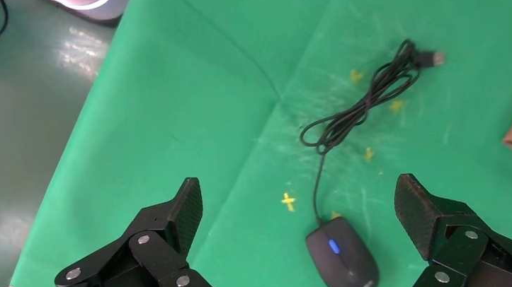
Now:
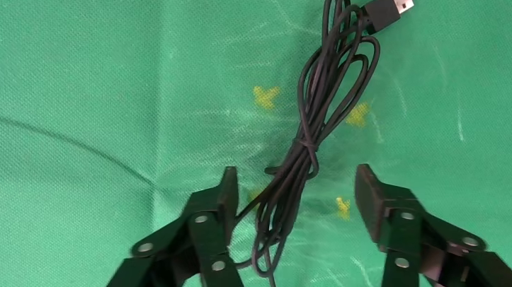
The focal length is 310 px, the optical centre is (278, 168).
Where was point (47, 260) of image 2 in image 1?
[207, 116]
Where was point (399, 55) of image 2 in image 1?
[428, 83]
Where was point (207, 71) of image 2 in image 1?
[333, 51]
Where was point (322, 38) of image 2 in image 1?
[393, 58]
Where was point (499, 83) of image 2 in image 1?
[474, 120]
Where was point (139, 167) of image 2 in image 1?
[277, 86]
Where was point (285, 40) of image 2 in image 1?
[376, 51]
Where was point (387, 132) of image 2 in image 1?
[407, 122]
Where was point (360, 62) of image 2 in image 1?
[407, 78]
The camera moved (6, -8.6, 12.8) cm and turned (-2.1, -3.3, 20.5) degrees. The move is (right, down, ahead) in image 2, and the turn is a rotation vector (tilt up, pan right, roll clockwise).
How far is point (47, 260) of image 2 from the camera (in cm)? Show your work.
Match in image 1: (207, 116)
Lens distortion: small
Without the rotation = (207, 116) rotated by (2.1, 3.3, -20.5) degrees = (209, 130)
Shift in x = 209 − 47 = 162 px
Pixels from centre = 209 − 278 = -69 px
Depth = (focal length × move right − pixels from centre × move ahead) / shift = (310 × 6 − (-69) × 12.8) / 162 = (1860 − (-883.2)) / 162 = 2743.2 / 162 = 16.9 cm
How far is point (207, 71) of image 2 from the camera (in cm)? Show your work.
Match in image 1: (333, 51)
Lens distortion: small
Without the rotation = (333, 51) rotated by (2.1, 3.3, -20.5) degrees = (304, 22)
Shift in x = 304 − 207 = 97 px
Pixels from centre = 304 − 278 = 26 px
Depth = (focal length × move right − pixels from centre × move ahead) / shift = (310 × 6 − 26 × 12.8) / 97 = (1860 − 332.8) / 97 = 1527.2 / 97 = 15.7 cm
